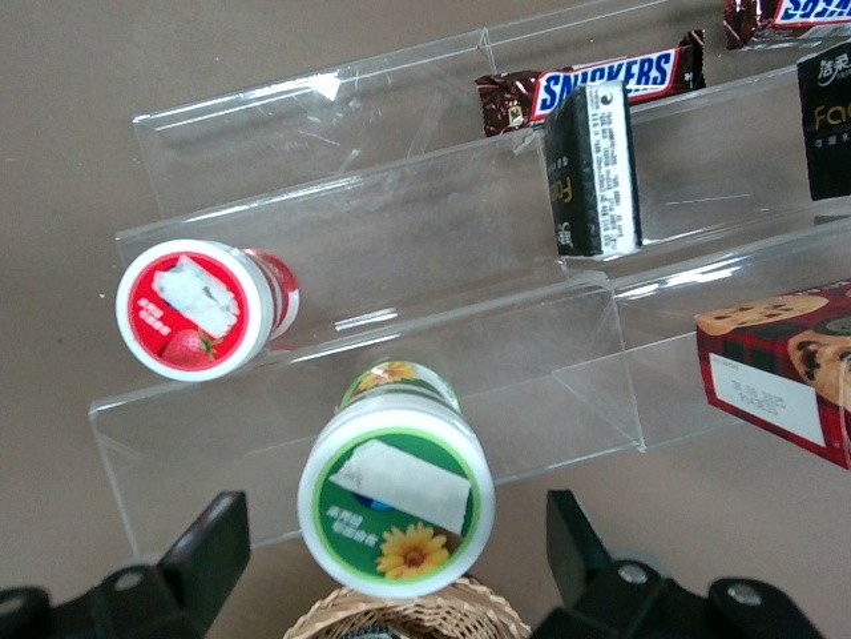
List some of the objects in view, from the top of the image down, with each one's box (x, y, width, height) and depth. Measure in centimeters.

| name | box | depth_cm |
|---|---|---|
| clear acrylic display rack | [90, 0, 745, 554] | 33.4 |
| Snickers bar | [475, 31, 230, 105] | 31.7 |
| small black box | [544, 81, 98, 177] | 22.2 |
| red cookie box | [695, 280, 156, 189] | 16.9 |
| wicker basket | [285, 576, 246, 63] | 34.3 |

